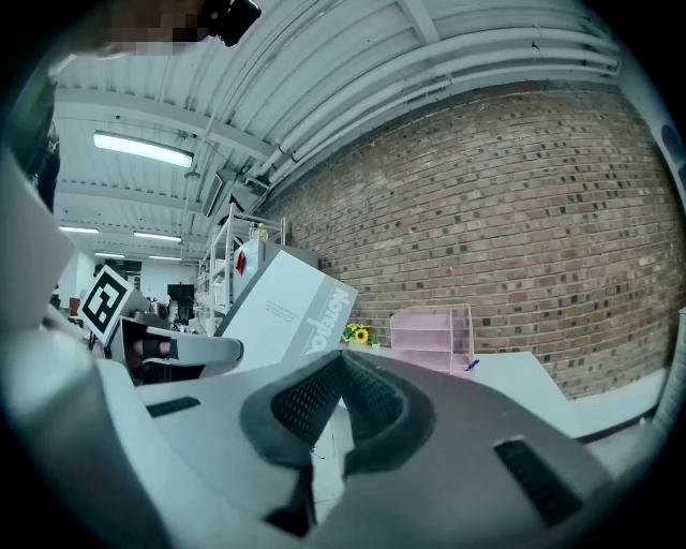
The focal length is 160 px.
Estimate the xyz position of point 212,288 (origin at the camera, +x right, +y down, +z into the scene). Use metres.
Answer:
(-1.602, 0.204, 1.665)

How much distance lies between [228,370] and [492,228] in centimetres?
111.9

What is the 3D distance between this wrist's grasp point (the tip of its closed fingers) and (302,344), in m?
0.103

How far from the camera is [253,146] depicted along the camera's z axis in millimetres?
1374

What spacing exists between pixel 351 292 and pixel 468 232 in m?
0.879

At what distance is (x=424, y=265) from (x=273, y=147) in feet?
6.752

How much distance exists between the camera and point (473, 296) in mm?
727

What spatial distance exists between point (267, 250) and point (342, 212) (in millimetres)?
673

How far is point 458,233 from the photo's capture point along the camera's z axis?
2.582 feet

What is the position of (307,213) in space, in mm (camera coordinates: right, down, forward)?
(-373, -596, 1578)

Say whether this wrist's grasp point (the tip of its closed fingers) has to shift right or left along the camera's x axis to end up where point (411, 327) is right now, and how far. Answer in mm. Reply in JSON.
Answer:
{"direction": "right", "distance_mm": 267}

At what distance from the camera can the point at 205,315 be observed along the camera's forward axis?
2.032m

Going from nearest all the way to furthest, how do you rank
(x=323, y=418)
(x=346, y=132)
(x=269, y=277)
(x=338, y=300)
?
(x=323, y=418), (x=269, y=277), (x=338, y=300), (x=346, y=132)

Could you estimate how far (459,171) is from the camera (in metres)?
0.765

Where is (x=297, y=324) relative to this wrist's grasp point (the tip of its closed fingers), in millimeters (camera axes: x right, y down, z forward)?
(-53, 14, 93)

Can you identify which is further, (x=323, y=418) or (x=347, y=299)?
(x=347, y=299)

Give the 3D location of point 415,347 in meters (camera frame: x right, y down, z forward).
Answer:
(0.268, 0.283, 0.545)

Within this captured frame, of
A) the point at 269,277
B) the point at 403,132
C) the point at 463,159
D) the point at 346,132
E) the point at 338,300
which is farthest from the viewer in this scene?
the point at 346,132

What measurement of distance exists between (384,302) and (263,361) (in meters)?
0.956

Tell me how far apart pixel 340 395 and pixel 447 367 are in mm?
600

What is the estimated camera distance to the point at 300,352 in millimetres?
185

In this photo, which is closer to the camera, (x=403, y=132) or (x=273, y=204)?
(x=403, y=132)

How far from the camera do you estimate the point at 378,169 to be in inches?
43.46

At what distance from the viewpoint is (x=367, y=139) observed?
118.0 centimetres

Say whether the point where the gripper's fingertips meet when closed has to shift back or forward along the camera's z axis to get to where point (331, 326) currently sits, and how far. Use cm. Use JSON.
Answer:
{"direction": "forward", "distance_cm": 10.9}

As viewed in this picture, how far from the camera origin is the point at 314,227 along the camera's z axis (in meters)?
1.495
